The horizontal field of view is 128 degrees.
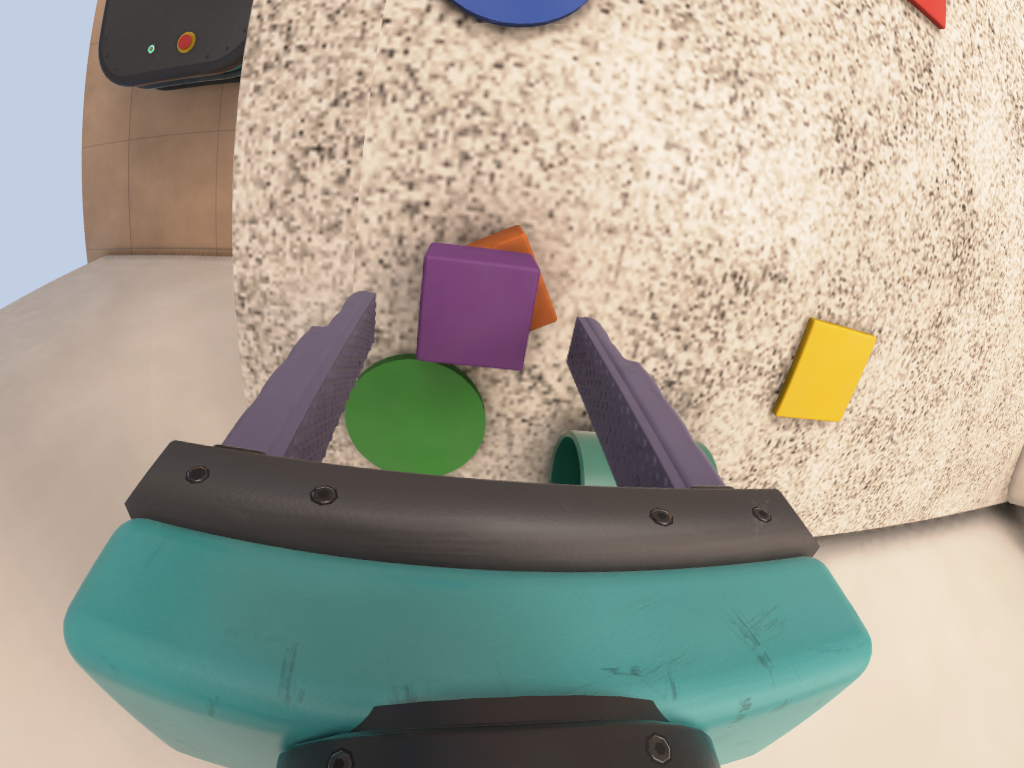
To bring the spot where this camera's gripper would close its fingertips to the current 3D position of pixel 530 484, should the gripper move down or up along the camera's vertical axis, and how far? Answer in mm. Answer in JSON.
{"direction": "down", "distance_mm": 43}

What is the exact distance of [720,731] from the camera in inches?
1.90

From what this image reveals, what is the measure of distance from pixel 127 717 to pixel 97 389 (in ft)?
1.599

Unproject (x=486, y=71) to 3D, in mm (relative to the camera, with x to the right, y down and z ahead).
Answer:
(-13, -159, 197)

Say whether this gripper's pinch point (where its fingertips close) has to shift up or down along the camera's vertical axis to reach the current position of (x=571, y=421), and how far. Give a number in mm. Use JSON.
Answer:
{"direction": "down", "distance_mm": 50}

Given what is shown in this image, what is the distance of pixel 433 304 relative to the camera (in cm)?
19.5

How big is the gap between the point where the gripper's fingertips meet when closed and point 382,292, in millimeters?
76

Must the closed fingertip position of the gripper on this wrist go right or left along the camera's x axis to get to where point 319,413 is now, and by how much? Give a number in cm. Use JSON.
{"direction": "left", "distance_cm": 3.7}

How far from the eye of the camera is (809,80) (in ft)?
0.653

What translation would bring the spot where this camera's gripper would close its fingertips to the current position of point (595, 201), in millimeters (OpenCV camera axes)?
(63, -74, 29)

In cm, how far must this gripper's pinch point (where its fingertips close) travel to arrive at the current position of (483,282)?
2.3

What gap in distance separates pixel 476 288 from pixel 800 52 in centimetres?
25.1

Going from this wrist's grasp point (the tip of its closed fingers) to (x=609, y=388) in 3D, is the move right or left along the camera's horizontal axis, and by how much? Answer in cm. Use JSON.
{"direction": "right", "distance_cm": 5.1}

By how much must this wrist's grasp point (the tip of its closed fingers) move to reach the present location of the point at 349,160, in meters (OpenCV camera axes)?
(-0.069, -0.092, 0.006)

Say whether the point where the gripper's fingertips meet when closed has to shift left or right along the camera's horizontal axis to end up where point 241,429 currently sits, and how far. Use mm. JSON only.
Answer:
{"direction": "left", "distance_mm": 46}

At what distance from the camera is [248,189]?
0.212m

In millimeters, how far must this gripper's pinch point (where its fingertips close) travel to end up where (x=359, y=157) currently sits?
113

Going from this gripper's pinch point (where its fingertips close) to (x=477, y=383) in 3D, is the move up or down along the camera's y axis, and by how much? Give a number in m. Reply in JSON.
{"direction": "down", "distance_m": 0.025}

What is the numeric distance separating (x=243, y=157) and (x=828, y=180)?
35.7cm

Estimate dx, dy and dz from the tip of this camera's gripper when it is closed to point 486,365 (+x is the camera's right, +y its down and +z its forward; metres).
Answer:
(0.005, 0.017, 0.005)
